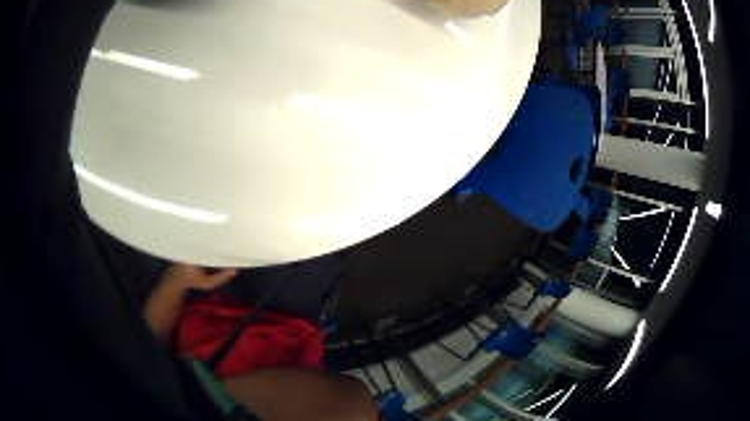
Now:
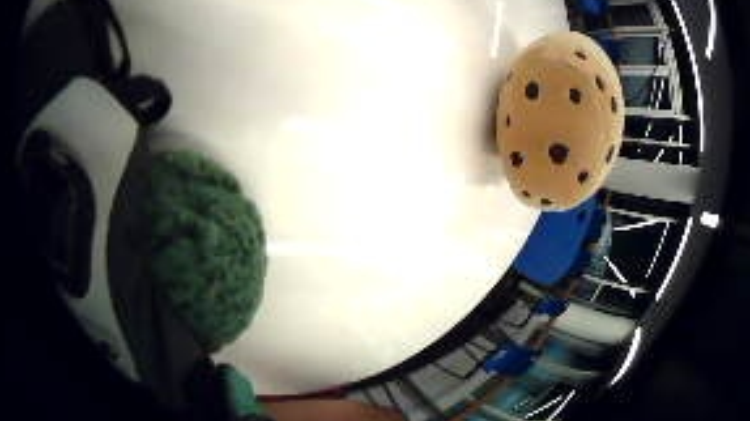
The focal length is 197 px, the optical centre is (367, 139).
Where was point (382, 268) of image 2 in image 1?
[303, 38]
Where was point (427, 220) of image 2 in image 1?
[339, 11]
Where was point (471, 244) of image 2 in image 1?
[401, 67]
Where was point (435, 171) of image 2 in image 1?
out of view
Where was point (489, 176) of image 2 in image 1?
[404, 6]
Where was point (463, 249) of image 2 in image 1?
[391, 67]
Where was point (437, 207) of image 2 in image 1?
[347, 5]
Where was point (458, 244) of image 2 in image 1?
[382, 56]
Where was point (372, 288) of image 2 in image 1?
[295, 58]
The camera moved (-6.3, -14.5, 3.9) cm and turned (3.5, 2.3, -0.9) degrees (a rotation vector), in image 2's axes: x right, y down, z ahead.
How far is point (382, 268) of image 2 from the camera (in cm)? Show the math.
In image 1: (303, 38)
Lens distortion: too large to triangulate
Depth by eye: about 10.1 cm
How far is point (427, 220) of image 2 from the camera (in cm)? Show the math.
In image 1: (339, 11)
Lens distortion: too large to triangulate
Depth by eye: about 10.9 cm
